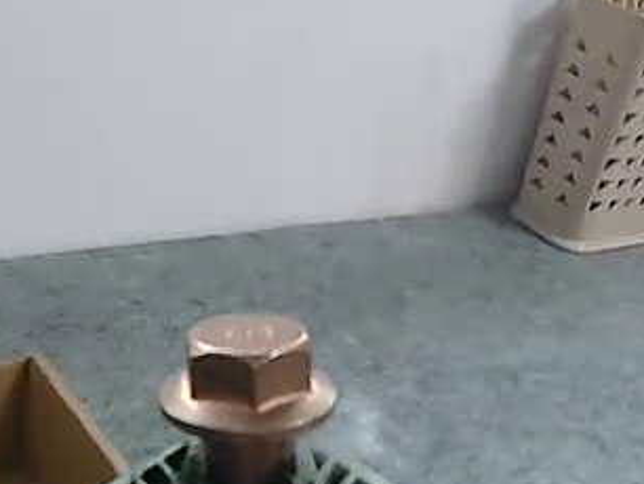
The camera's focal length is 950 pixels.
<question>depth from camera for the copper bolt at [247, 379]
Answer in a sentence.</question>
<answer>From the viewpoint of this photo, the copper bolt at [247, 379] is 113 mm away.</answer>
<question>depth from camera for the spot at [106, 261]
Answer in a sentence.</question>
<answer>From the viewpoint of this photo, the spot at [106, 261] is 530 mm away.</answer>
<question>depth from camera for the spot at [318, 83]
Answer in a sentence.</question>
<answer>From the viewpoint of this photo, the spot at [318, 83] is 564 mm away.</answer>
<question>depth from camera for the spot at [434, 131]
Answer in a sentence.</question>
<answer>From the viewpoint of this photo, the spot at [434, 131] is 634 mm away.</answer>
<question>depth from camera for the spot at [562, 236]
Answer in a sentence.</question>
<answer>From the viewpoint of this photo, the spot at [562, 236] is 655 mm away.</answer>
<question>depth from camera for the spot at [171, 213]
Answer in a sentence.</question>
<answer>From the viewpoint of this photo, the spot at [171, 213] is 556 mm away.</answer>
